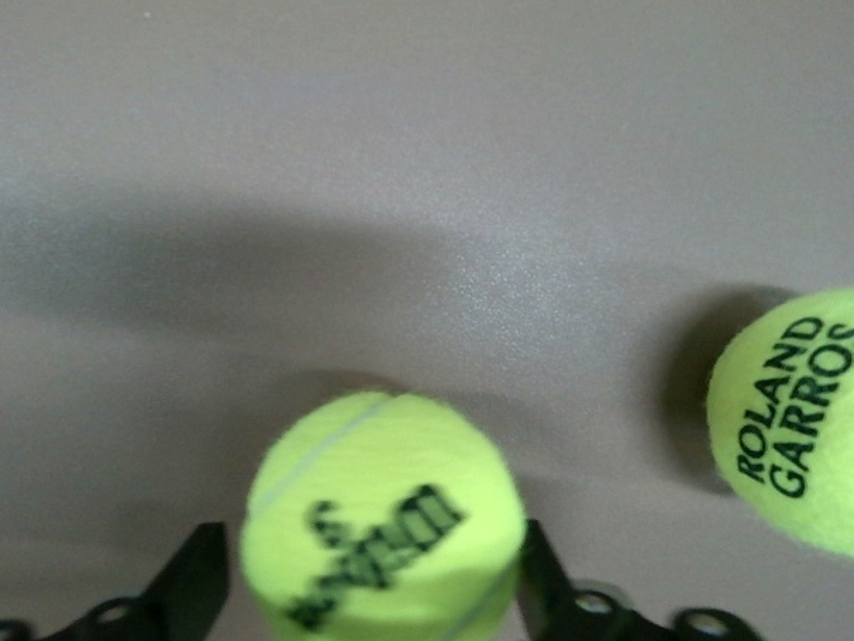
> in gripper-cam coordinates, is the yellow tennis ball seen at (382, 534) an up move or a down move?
up
